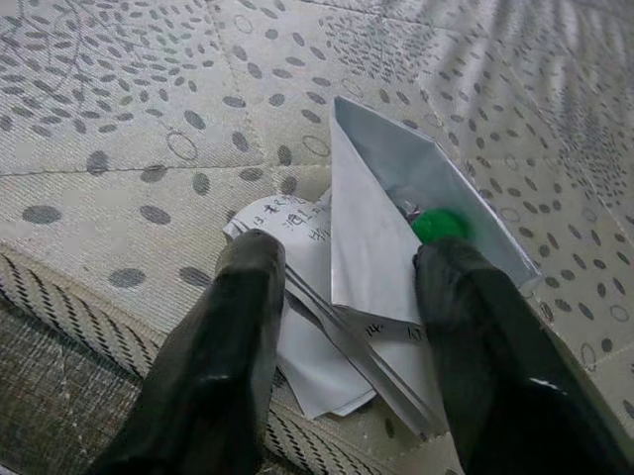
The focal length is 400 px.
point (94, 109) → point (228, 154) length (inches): 1.6
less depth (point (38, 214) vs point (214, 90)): point (38, 214)
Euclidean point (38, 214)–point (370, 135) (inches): 3.8
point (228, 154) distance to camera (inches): 5.0
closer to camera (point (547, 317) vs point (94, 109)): point (94, 109)
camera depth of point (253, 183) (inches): 4.9
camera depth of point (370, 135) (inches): 5.2
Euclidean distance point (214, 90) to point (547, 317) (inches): 5.9
